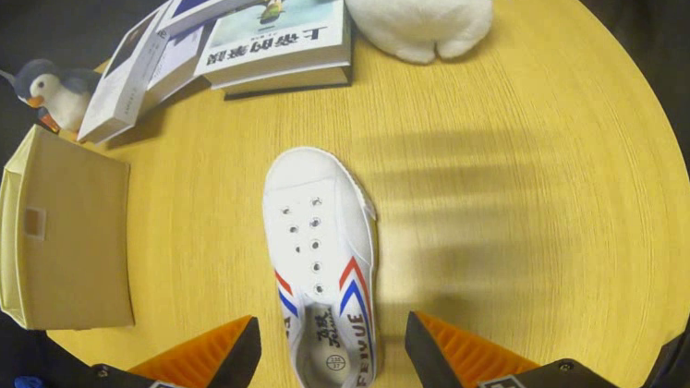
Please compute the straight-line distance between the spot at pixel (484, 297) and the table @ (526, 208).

About 9.7 centimeters.

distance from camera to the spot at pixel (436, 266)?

About 24.2 centimeters.

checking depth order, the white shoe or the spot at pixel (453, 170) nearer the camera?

The white shoe.

